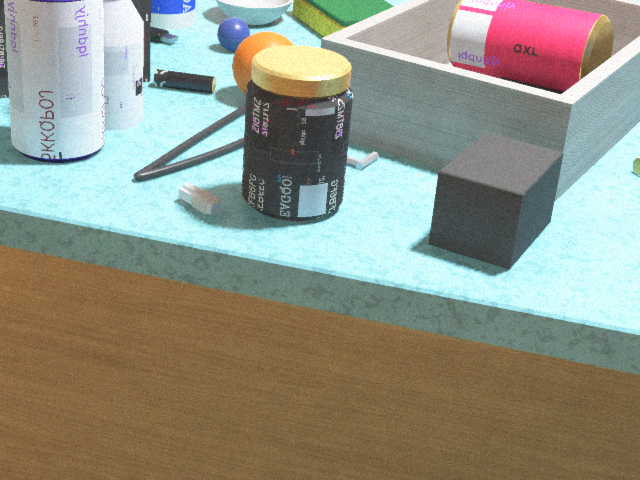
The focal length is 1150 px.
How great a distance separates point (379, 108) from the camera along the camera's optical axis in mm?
861

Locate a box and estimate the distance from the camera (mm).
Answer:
(495, 199), 706 mm

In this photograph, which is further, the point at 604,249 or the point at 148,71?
the point at 148,71

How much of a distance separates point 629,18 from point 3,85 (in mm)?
548

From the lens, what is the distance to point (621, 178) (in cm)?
86.2

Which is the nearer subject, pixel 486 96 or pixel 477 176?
pixel 477 176

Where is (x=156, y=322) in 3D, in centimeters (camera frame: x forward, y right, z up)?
(187.1, -26.7, -13.5)

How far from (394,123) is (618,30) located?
0.977 feet

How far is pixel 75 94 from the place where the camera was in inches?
30.99

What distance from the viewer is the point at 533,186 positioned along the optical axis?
71.3cm

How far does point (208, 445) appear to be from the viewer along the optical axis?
1600 millimetres

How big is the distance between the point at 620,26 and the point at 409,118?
29.5 centimetres

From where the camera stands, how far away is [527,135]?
0.805m

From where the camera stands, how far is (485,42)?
92.8cm

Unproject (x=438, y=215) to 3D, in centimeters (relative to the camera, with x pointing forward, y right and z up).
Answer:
(73.0, 7.5, 1.6)

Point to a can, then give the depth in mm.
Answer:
(528, 41), 910 mm

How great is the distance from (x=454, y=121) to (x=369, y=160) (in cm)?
6.8

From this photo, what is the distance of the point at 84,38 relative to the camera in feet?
2.539

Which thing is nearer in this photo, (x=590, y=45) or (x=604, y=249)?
(x=604, y=249)
